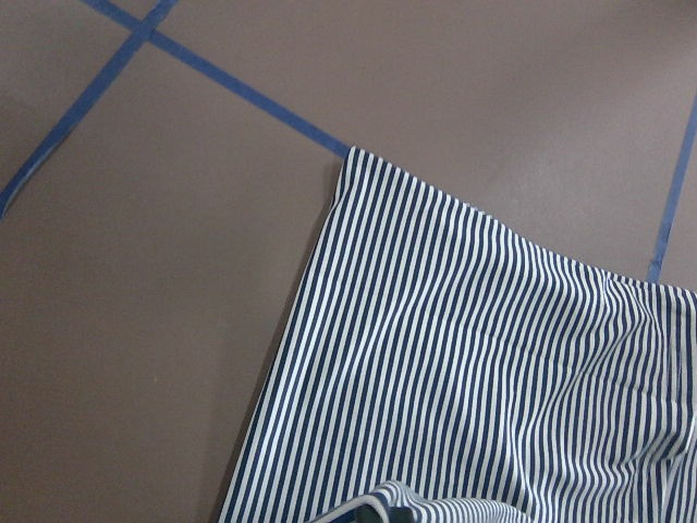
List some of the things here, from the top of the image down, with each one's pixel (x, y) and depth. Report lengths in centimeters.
blue tape: [142, 31], 33.2 cm
blue tape: [669, 214], 39.9 cm

